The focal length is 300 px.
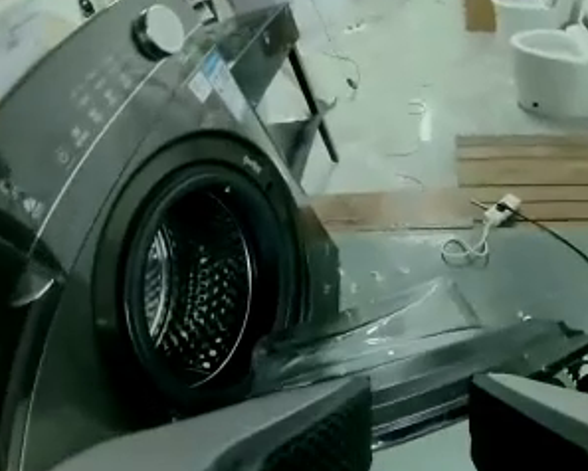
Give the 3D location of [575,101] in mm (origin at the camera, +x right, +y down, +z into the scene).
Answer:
(1459, -782, 1058)

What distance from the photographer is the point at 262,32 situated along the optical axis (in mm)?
888

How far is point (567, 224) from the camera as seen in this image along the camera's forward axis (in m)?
0.745

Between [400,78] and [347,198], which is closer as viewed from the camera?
[347,198]

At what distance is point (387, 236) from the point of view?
95.8 cm

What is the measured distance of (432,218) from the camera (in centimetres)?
92.0

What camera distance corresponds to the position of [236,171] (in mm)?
515

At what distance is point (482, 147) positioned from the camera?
1191 mm

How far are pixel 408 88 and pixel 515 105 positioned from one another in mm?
717

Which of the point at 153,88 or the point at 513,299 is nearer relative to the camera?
the point at 153,88

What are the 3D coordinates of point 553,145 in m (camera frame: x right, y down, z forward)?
(1.190, -0.457, 1.022)

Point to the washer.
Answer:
(52, 266)

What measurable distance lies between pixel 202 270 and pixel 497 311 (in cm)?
77.6

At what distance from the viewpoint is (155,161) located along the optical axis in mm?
363

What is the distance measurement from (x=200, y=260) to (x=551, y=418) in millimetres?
754

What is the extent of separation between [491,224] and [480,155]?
1.765 feet

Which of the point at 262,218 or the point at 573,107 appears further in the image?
the point at 573,107

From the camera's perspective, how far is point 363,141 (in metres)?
1.639
